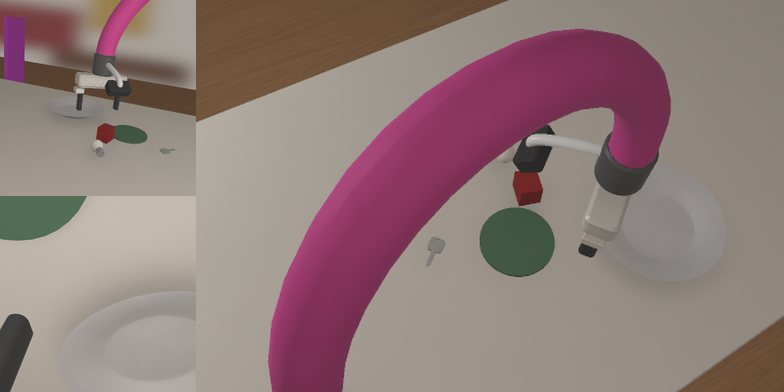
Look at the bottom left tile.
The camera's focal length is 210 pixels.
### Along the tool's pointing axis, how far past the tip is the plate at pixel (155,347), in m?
About 0.036m

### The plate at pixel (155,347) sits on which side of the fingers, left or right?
Right

